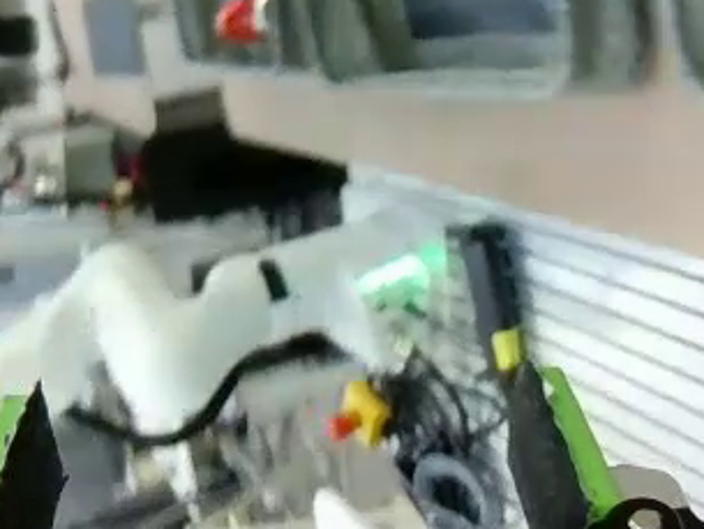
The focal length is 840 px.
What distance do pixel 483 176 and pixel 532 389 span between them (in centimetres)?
52.6

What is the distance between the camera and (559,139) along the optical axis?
55.8 centimetres

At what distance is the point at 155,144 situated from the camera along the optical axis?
196.4 centimetres

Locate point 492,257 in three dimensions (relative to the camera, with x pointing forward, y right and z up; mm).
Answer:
(884, 149, 6)

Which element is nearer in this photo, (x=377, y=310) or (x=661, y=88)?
(x=661, y=88)

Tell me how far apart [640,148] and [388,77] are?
195 millimetres

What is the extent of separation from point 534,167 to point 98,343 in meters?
0.55

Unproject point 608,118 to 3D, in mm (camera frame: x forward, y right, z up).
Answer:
(513, 163, 88)

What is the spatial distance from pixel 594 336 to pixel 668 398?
0.10m

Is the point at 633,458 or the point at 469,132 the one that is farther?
the point at 633,458

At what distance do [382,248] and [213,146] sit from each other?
43.97 inches

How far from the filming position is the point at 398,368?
3.593 feet

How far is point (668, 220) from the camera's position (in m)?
0.49

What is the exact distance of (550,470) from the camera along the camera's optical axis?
4.86 inches

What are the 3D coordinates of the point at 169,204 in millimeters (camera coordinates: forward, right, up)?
(2007, -439, 143)

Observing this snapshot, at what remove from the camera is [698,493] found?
0.71m

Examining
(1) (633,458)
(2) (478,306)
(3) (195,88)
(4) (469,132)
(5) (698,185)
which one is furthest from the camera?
(3) (195,88)

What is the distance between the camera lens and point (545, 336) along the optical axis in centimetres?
86.7

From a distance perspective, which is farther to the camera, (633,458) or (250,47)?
(250,47)

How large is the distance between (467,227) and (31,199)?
1.64 meters

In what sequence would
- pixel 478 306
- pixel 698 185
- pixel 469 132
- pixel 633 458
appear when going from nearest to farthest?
1. pixel 698 185
2. pixel 469 132
3. pixel 633 458
4. pixel 478 306

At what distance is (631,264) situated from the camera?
72.8cm

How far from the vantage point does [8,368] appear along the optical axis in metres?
0.87
